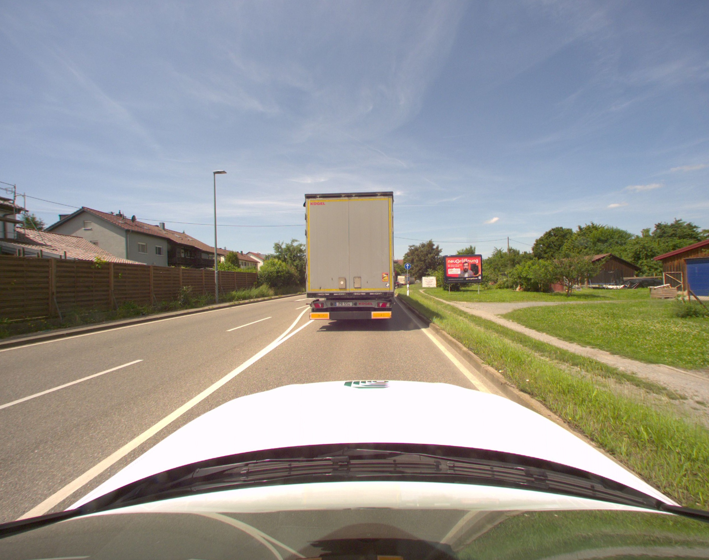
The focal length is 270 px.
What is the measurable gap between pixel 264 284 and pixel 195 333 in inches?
623

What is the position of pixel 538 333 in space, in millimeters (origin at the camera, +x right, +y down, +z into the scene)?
(6243, 1777, 9065)

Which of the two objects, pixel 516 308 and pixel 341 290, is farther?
pixel 516 308

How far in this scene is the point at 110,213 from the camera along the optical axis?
3904 cm

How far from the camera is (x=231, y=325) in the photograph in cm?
947

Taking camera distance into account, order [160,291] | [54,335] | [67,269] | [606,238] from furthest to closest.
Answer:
[606,238]
[160,291]
[67,269]
[54,335]

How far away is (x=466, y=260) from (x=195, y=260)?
38923 millimetres

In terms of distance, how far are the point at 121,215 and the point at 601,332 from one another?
48689 millimetres

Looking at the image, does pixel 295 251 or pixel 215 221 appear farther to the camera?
pixel 295 251

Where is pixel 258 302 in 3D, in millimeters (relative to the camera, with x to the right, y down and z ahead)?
(-6321, 1466, 18207)

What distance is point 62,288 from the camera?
8995 millimetres

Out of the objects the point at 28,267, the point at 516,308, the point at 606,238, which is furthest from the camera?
the point at 606,238

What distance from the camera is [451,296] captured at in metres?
25.9

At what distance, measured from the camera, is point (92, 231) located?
32155mm

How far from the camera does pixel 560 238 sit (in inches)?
2373

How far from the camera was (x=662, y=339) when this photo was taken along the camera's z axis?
6961mm

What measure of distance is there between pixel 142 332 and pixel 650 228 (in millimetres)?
78487

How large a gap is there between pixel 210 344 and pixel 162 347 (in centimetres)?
96

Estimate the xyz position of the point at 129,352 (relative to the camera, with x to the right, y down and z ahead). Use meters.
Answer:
(-4.76, 1.52, 5.95)

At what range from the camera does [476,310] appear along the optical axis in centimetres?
1536

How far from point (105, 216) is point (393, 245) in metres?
40.2

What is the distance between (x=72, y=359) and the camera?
18.1ft

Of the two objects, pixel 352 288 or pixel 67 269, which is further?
pixel 67 269
